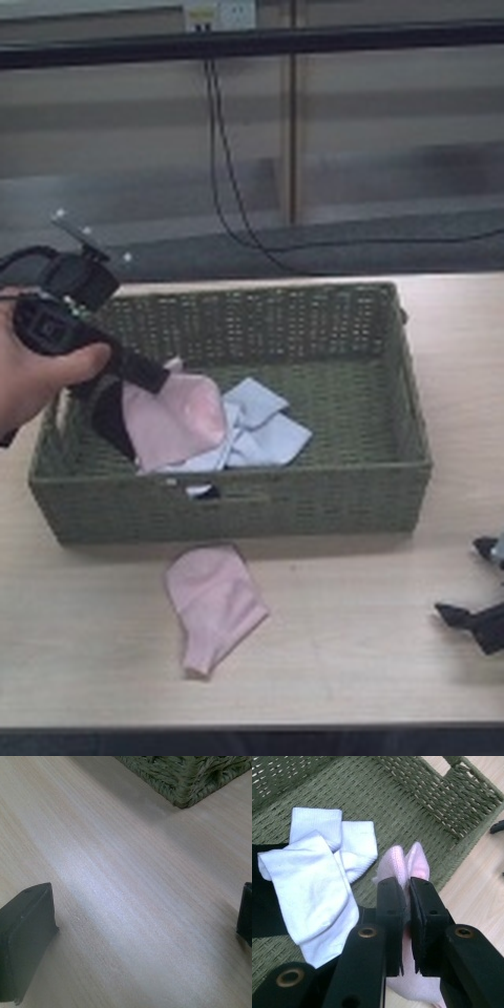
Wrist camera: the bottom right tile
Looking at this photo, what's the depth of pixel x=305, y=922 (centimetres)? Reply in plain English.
The distance from the camera to pixel x=305, y=922 is 25.9 cm.
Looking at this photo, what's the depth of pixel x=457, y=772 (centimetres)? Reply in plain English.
The distance from the camera to pixel x=457, y=772 is 30.5 cm.
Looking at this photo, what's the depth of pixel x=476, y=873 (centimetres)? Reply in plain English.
The distance from the camera to pixel x=476, y=873 is 38.4 cm.
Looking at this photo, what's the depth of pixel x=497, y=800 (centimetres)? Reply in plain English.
The distance from the camera to pixel x=497, y=800 is 29.1 cm.
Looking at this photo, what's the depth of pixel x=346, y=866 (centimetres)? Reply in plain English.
The distance from the camera to pixel x=346, y=866 is 30.3 cm.
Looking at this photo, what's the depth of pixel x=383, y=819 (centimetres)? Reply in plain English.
The distance from the camera to pixel x=383, y=819 is 36.5 cm.
